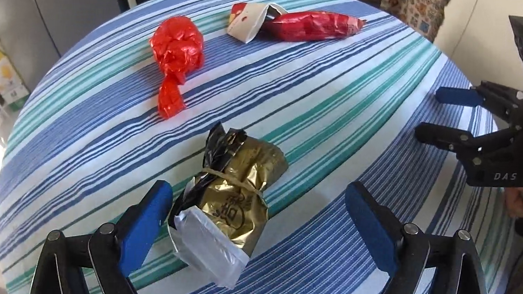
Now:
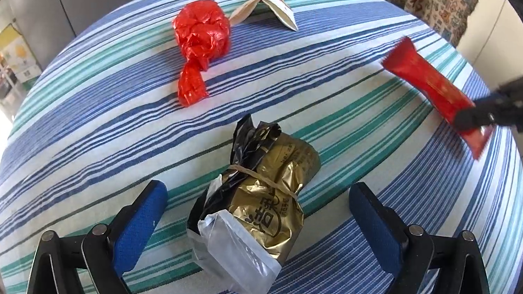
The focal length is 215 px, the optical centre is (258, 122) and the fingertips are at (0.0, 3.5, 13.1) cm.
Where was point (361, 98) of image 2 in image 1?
[330, 98]
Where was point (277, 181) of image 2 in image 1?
[243, 180]
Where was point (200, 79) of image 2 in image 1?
[178, 92]
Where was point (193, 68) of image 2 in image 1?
[171, 82]
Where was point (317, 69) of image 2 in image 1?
[286, 74]
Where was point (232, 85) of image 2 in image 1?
[208, 96]
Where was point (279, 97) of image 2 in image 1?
[250, 104]
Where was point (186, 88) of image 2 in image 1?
[165, 102]
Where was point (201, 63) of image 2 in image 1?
[178, 77]
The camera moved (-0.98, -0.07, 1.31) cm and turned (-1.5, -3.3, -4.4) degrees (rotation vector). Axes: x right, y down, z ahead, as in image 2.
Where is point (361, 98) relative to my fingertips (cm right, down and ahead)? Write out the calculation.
Match in image 1: (330, 98)
Lens distortion: too large to triangulate
Estimated depth ~ 15.4 cm
Right of the camera ~ 8.0 cm
Down from the camera ~ -1.8 cm
Offset = (right, down, depth) - fingertips = (8.0, -1.8, 15.4) - (0.0, 3.5, 13.1) = (8.0, -5.3, 2.3) cm
Between the fingers? no
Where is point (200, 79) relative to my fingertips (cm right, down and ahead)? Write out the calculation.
Match in image 1: (178, 92)
Lens distortion: small
Corrected for the turn = (178, 92) rotated by (1.5, 3.3, 4.4) degrees = (194, 81)
Parallax in x = 194 - 200 = -6 px, too small to triangulate
Estimated depth ~ 15.2 cm
Right of the camera ~ -4.3 cm
Down from the camera ~ -3.2 cm
Offset = (right, down, depth) - fingertips = (-4.3, -3.2, 15.2) - (0.0, 3.5, 13.1) = (-4.3, -6.7, 2.1) cm
Between the fingers? no
